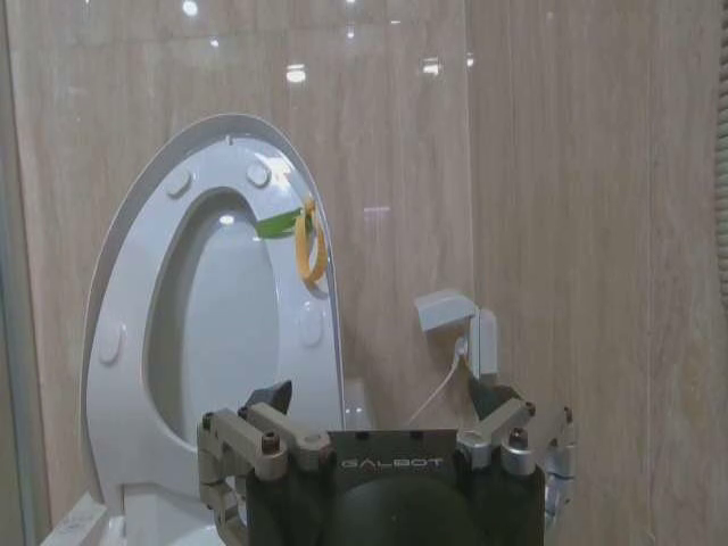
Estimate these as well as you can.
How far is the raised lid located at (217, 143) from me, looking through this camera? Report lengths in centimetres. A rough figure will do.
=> 60
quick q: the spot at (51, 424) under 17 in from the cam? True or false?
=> false
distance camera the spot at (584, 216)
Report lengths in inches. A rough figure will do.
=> 17
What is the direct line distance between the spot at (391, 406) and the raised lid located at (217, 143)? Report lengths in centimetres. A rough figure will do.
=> 56
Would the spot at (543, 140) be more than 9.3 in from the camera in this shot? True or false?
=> true
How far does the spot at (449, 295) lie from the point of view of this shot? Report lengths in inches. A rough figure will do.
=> 30
